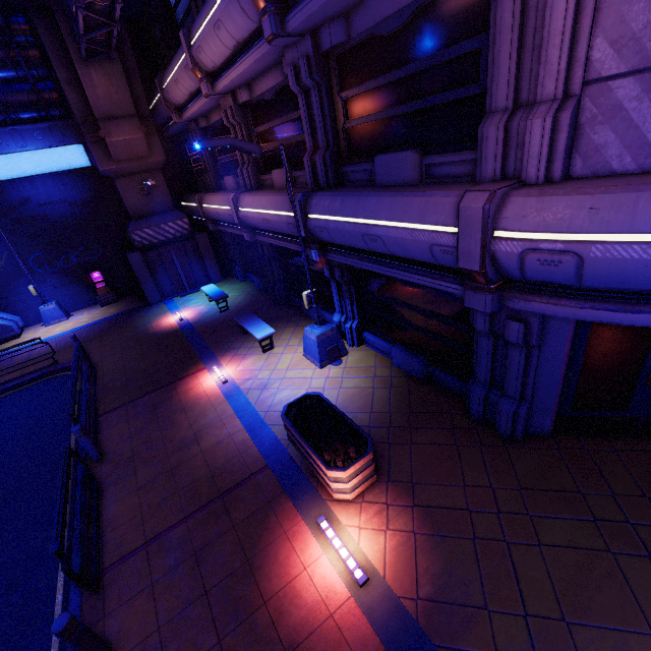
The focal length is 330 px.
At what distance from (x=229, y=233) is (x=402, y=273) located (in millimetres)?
12653

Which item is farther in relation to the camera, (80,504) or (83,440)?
(83,440)

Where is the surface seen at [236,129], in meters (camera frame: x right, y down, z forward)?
(-3.08, -6.79, 11.28)

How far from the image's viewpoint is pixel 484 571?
15.1ft

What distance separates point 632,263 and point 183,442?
876cm

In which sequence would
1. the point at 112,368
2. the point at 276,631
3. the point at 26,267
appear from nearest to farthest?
the point at 276,631 → the point at 112,368 → the point at 26,267

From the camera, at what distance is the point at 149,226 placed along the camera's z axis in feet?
54.1

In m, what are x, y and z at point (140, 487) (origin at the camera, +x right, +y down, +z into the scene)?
(-3.94, 3.46, 6.95)

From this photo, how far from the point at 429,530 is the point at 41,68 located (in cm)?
2153

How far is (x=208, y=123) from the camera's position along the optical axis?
46.0ft

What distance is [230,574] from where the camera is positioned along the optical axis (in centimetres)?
516

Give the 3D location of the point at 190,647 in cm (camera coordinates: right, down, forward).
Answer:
(-184, 440, 445)

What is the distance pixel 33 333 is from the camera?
16641 millimetres

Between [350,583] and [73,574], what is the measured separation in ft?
13.4

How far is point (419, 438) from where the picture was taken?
6781mm

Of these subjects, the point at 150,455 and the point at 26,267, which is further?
the point at 26,267

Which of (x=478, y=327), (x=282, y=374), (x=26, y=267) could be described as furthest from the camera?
(x=26, y=267)

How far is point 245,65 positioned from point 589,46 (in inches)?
301

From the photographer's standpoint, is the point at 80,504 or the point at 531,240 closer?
the point at 531,240

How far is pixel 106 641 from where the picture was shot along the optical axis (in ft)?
15.3

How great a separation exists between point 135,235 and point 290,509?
15.7 m

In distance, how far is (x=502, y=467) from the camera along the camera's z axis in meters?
5.91

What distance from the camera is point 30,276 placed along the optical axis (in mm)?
16484
